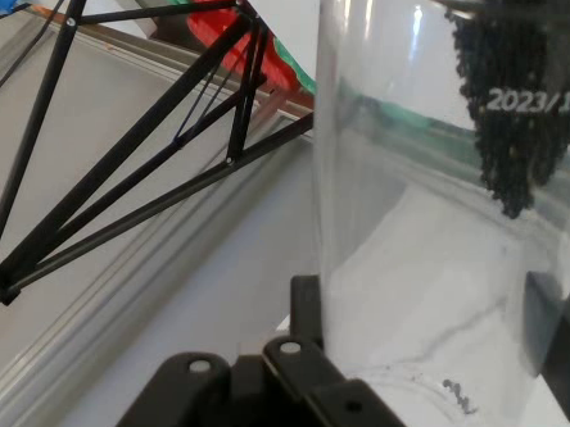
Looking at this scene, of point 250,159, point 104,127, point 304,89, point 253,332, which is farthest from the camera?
point 104,127

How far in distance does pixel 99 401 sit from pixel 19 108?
1396mm

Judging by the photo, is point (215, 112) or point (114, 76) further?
point (114, 76)

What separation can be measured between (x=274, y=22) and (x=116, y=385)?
562mm

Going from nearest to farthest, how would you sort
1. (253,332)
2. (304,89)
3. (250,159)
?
1. (250,159)
2. (253,332)
3. (304,89)

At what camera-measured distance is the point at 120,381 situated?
1071 millimetres

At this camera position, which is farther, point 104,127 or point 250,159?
point 104,127

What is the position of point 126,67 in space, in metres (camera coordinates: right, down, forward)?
(-0.401, -0.371, 1.952)

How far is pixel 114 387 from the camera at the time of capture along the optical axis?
3.505ft

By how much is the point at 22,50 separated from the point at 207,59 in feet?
6.086

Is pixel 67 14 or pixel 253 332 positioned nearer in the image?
pixel 67 14

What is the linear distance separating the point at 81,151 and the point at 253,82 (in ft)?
3.210

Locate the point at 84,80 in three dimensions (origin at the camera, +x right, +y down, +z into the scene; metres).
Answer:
(-0.542, -0.361, 2.083)

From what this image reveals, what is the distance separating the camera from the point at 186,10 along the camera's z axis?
0.936 meters

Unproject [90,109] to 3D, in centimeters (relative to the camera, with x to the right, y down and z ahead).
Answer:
(-48.5, -26.0, 192.8)

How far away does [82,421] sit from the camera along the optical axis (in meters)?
1.062

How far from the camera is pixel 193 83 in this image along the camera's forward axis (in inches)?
37.03

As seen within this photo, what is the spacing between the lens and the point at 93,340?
3.646 feet

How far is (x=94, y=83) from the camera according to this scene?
201.9cm

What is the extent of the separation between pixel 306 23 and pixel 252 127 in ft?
1.573

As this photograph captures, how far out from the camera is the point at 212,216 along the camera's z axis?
115.6 cm

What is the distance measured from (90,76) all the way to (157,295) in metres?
1.119

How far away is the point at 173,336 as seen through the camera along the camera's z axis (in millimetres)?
1067
